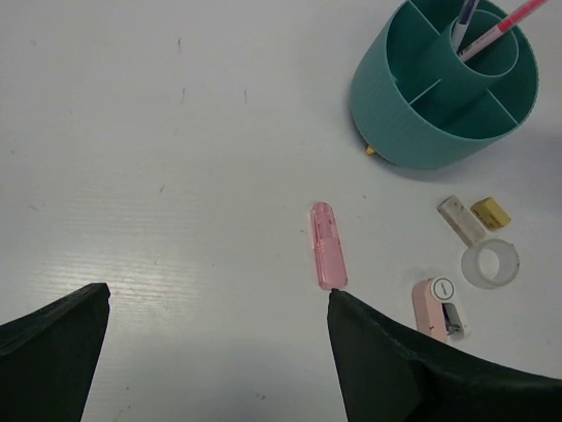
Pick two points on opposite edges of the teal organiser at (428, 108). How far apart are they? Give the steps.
Actual size ≈ 14.5 cm
Edges: (367, 52), (518, 126)
Apparent size = √((518 - 367)² + (126 - 52)²) = 168 px
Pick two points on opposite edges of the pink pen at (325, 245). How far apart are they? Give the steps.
Actual size ≈ 2.5 cm
Edges: (314, 247), (340, 244)
Apparent size = √((340 - 314)² + (247 - 244)²) = 26 px
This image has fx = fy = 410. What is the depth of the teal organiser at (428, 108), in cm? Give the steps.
Distance = focal length · actual size / apparent size = 410 · 14.5 / 168 = 35.4 cm
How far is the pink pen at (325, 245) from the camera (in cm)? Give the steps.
Distance = focal length · actual size / apparent size = 410 · 2.5 / 26 = 39.4 cm
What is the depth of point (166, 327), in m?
0.364
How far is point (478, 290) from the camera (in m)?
0.416
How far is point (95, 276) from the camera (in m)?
0.362
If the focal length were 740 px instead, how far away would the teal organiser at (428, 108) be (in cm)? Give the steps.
Distance = focal length · actual size / apparent size = 740 · 14.5 / 168 = 63.9 cm
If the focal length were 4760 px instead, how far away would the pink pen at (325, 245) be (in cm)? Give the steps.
Distance = focal length · actual size / apparent size = 4760 · 2.5 / 26 = 457.7 cm
